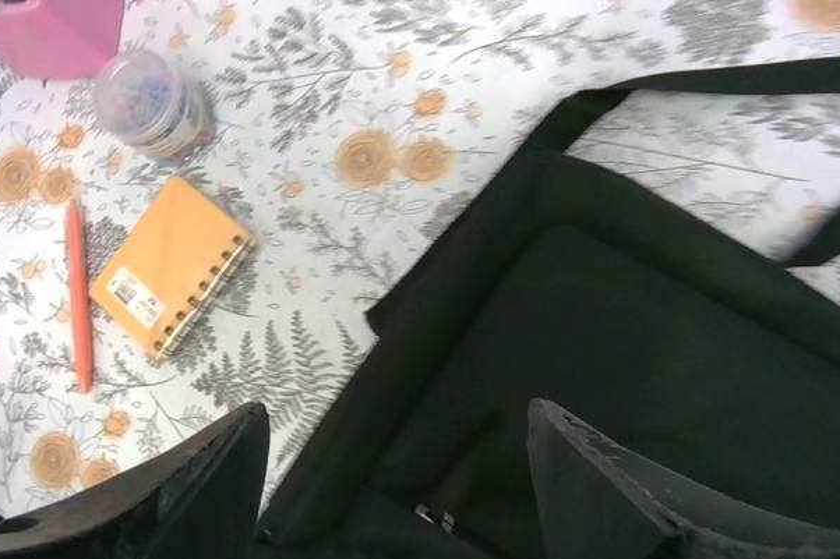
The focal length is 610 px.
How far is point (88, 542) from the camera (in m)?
0.068
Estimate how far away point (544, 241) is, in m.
0.249
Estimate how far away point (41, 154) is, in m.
0.456
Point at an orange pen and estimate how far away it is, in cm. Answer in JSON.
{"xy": [78, 293], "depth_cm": 42.8}
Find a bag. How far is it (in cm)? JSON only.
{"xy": [695, 363], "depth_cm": 24.1}
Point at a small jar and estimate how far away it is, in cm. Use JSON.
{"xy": [147, 105], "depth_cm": 37.4}
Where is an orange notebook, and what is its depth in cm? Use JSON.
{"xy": [172, 265], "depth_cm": 40.8}
